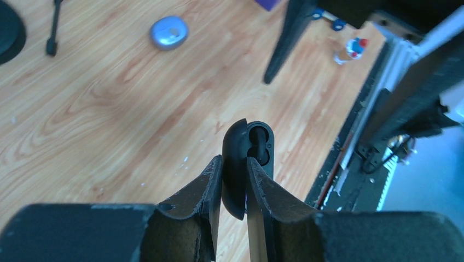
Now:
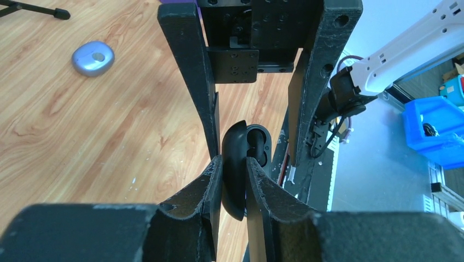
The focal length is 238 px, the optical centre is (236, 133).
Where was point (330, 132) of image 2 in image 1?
[389, 150]
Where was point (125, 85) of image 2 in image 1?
[193, 64]
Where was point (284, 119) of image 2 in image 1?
[343, 126]
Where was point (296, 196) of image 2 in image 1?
[339, 209]
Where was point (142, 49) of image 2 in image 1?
[214, 30]
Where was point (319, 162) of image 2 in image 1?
[371, 179]
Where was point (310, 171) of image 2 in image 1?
[359, 187]
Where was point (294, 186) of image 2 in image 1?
[339, 198]
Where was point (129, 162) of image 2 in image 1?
[184, 140]
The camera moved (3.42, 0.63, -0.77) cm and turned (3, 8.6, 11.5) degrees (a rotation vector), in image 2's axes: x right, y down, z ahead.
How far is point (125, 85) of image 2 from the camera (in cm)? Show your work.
In image 1: (193, 64)
Lens distortion: small
With the camera's turn undone = (193, 64) rotated by (-3, -8.6, -11.5) degrees = (144, 88)
Parallax in x = 144 − 125 = 19 px
Pixels from centre = 144 − 236 = -92 px
Depth = (focal length × move right − pixels from centre × move ahead) ÷ parallax = (238 × 3.42 − (-92) × (-0.77)) ÷ 19 = (813.96 − 70.84) ÷ 19 = 743.12 ÷ 19 = 39.1 cm
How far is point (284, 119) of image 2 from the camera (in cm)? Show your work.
In image 1: (343, 126)
Lens distortion: small
With the camera's turn undone = (343, 126) rotated by (-3, -8.6, -11.5) degrees = (300, 122)
Parallax in x = 300 − 284 = 16 px
Pixels from centre = 300 − 236 = 64 px
Depth = (focal length × move right − pixels from centre × move ahead) ÷ parallax = (238 × 3.42 − 64 × (-0.77)) ÷ 16 = (813.96 − (-49.28)) ÷ 16 = 863.24 ÷ 16 = 54.0 cm
